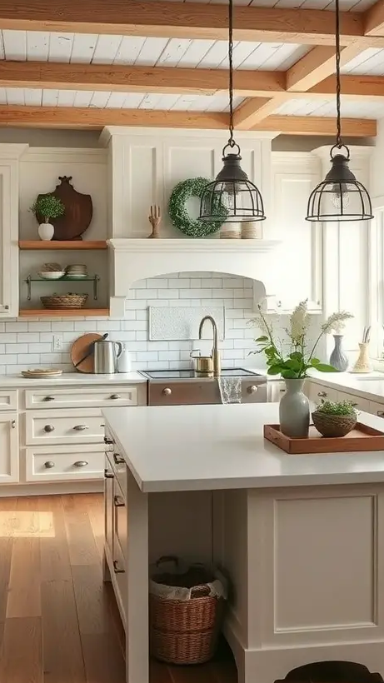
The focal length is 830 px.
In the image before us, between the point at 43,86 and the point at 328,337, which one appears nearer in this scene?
the point at 43,86

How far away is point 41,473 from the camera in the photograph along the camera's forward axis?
18.8 feet

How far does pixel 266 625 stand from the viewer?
290cm

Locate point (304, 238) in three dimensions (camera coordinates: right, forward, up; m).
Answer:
(0.85, 6.33, 0.78)

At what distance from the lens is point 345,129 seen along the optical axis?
6107 mm

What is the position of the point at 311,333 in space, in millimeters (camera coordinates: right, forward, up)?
(951, 6656, 63)

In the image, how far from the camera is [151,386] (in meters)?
5.75

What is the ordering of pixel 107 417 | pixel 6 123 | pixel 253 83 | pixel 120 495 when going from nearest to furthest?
pixel 120 495
pixel 107 417
pixel 253 83
pixel 6 123

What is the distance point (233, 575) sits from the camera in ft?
10.4

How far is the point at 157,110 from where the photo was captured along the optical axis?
18.9ft

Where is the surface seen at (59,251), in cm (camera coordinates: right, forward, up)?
(-100, 624, 68)

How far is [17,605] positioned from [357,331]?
3.48m

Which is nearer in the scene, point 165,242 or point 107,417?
point 107,417

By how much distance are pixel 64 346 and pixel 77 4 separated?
3129mm

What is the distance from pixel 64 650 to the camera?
10.7 ft

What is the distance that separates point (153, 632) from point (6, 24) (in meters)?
2.62

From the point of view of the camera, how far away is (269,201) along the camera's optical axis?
6139 mm

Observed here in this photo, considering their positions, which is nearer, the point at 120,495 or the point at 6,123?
the point at 120,495

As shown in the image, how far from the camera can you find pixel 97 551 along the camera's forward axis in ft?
15.0

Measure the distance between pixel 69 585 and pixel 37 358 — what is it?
252 centimetres

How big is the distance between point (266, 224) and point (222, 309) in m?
0.79

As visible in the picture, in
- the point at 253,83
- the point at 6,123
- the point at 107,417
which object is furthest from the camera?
the point at 6,123

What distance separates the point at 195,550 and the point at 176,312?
309 cm
